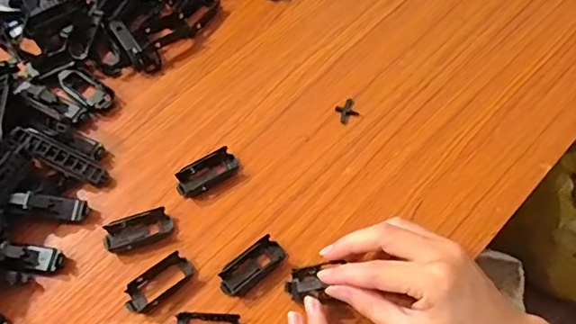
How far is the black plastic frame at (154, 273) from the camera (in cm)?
35.7
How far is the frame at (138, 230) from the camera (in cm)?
37.2
